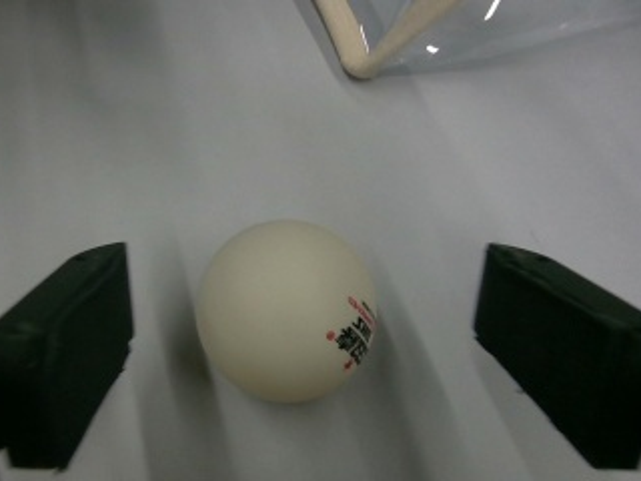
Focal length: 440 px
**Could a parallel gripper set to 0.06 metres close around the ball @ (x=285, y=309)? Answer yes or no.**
Yes.

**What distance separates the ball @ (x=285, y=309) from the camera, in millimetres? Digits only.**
82

